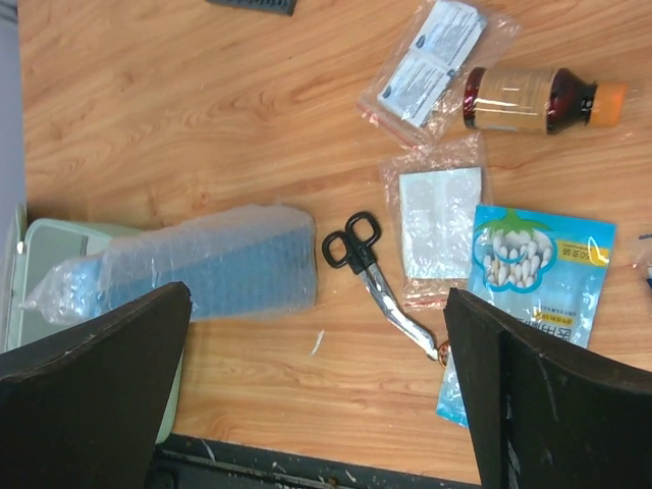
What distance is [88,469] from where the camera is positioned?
0.090 metres

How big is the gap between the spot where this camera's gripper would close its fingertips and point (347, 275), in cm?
26.1

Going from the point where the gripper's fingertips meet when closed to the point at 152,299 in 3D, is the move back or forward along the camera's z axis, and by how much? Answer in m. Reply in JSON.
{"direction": "back", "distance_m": 0.024}

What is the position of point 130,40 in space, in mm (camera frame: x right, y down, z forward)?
(-262, -274, 585)

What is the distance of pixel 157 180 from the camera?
0.553 m

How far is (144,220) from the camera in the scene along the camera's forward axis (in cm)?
56.6

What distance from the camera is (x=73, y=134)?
2.150 feet

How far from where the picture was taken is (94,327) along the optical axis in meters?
0.103

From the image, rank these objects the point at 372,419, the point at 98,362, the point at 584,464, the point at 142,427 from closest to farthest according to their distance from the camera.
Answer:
the point at 584,464
the point at 98,362
the point at 142,427
the point at 372,419

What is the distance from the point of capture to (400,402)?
0.380 meters

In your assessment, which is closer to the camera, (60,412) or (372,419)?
(60,412)

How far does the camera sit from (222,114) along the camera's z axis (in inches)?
19.52

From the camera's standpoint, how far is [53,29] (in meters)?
0.687

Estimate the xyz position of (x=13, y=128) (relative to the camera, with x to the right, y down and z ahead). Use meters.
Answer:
(-0.552, -0.205, 0.774)

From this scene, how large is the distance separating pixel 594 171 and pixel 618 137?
2.7cm

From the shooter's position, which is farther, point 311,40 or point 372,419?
point 311,40

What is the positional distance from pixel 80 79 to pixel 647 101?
69.7 centimetres

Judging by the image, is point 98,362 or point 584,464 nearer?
point 584,464

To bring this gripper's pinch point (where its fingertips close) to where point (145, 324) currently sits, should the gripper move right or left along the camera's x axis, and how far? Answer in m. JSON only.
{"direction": "left", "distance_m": 0.044}

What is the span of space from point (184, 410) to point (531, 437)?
20.16 inches

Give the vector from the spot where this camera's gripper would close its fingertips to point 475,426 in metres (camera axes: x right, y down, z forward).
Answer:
(0.044, 0.032, -0.033)

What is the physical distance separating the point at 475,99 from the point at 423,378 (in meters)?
0.227

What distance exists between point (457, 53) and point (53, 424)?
363 mm

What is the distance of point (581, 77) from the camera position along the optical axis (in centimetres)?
31.0

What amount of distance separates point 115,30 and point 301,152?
0.374 metres

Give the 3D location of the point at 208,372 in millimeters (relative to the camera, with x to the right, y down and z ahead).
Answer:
(-135, 147, 503)

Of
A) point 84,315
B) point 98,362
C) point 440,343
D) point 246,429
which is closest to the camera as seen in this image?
point 98,362
